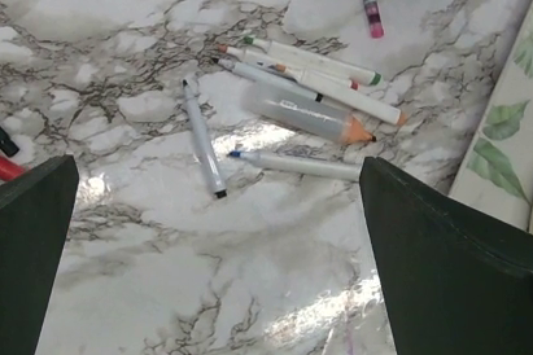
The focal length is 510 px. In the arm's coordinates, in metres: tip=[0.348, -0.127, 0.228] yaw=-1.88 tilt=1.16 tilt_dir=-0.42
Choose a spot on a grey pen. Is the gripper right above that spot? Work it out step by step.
Grey pen: pixel (205, 150)
Where the gripper would land: (156, 213)
Error right in the image ≈ 0.032 m
Error up in the image ≈ 0.043 m
Image right, in the arm's axes = (cos(yaw), sin(yaw)) = (cos(-1.88), sin(-1.88)) = (-0.304, -0.953)
Image up, in the arm's axes = (-sin(yaw), cos(yaw)) = (0.953, -0.304)
Move = error right * image right + error up * image up = 0.032 * (-0.304, -0.953) + 0.043 * (0.953, -0.304) = (0.031, -0.044) m
Target = tip + move = (0.348, -0.127) + (0.031, -0.044) = (0.379, -0.171) m
Distance to move = sqrt(0.031^2 + (-0.044)^2) = 0.054 m
Lined up (within 0.02 m)? 0.054 >= 0.02, so no
